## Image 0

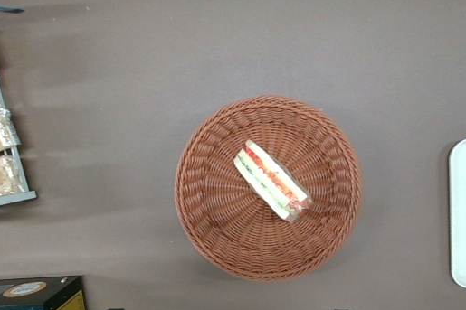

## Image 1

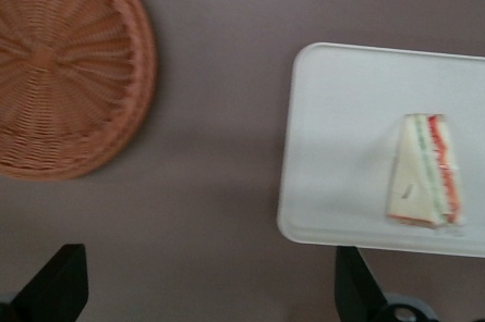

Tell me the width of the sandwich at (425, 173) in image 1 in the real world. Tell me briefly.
Close to 3.3 in.
